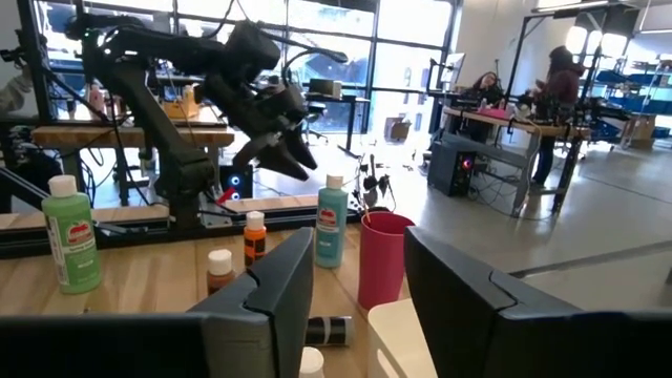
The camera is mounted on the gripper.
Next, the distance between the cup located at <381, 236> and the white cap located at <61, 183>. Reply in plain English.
The distance of the cup located at <381, 236> from the white cap located at <61, 183> is about 41.7cm.
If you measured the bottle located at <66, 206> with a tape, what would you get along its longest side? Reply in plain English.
At its longest, the bottle located at <66, 206> measures roughly 16.4cm.
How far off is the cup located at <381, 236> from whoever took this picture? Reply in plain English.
The distance between the camera and the cup located at <381, 236> comes out to 44.4cm.
